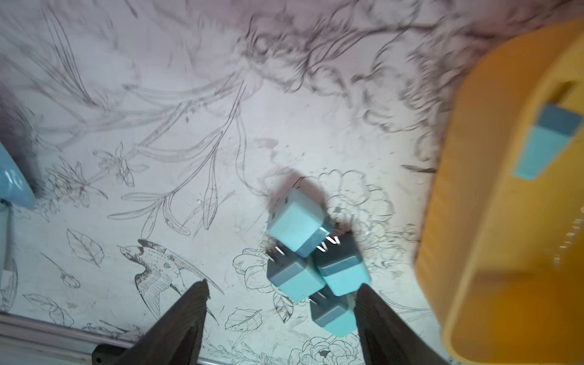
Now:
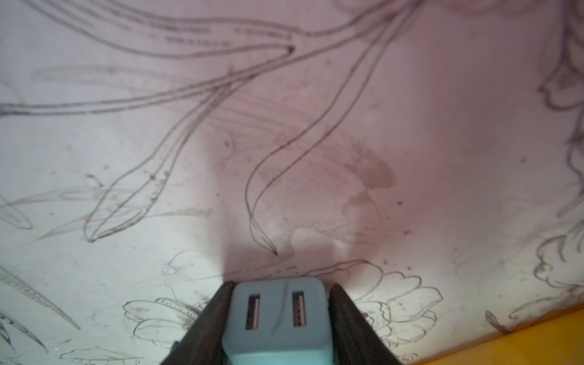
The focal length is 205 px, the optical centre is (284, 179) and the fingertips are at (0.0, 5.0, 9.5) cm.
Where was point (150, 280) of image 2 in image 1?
[234, 239]
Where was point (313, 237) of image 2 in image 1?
[273, 179]
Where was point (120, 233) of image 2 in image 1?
[214, 219]
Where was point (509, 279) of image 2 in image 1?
[380, 142]
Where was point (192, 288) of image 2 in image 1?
[251, 235]
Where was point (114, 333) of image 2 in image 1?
[237, 290]
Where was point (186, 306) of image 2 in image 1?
[256, 249]
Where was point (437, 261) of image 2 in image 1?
[331, 157]
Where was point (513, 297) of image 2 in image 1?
[401, 149]
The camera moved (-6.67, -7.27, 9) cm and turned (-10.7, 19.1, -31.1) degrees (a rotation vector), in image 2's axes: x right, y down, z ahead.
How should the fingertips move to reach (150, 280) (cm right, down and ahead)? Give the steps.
Match in image 1: (234, 239)
Lens distortion: small
Corrected for the turn = (234, 239) rotated by (10.7, -19.1, 31.1) degrees = (139, 148)
Disparity in y = 148 - 280 = -132 px
Pixels from centre = 148 - 179 = -31 px
Depth = (focal length * move down - pixels from centre * move ahead) / disparity = (205 * (-7.27) - (-31) * 9) / (-132) = (-1490.35 - (-279)) / (-132) = -1211.35 / (-132) = 9.2 cm
Right of the camera ~ -6.0 cm
Down from the camera ~ 4.2 cm
From the fingertips = (right, down, depth) - fingertips = (-6.0, 4.2, 9.2) - (0.0, 5.0, 9.5) = (-6.0, -0.8, -0.3) cm
Between the fingers? no
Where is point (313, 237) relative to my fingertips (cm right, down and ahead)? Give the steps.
Match in image 1: (273, 179)
Lens distortion: small
Corrected for the turn = (273, 179) rotated by (10.7, -19.1, 31.1) degrees = (216, 115)
Disparity in y = 115 - 237 = -122 px
Pixels from centre = 115 - 179 = -64 px
Depth = (focal length * move down - pixels from centre * move ahead) / disparity = (205 * (-7.27) - (-64) * 9) / (-122) = (-1490.35 - (-576)) / (-122) = -914.35 / (-122) = 7.5 cm
Right of the camera = (x - centre x) * depth / focal length = (313 - 284) * 7.5 / 205 = 1.1 cm
Down from the camera = (y - centre y) * depth / focal length = (237 - 179) * 7.5 / 205 = 2.1 cm
From the fingertips = (right, down, depth) - fingertips = (1.1, 2.1, 7.5) - (0.0, 5.0, 9.5) = (1.1, -2.9, -2.0) cm
Between the fingers? no
